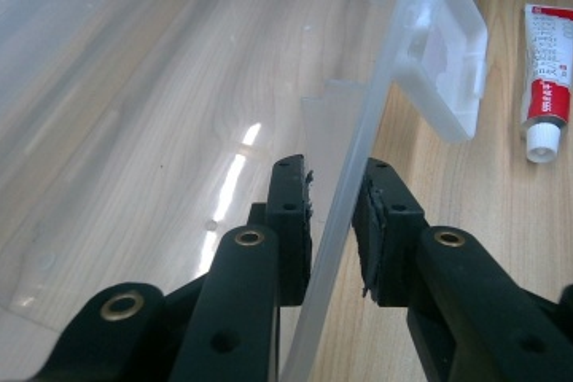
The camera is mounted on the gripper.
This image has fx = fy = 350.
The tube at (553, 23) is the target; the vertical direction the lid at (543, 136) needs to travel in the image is up.
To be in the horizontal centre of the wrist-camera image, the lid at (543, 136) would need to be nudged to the left.
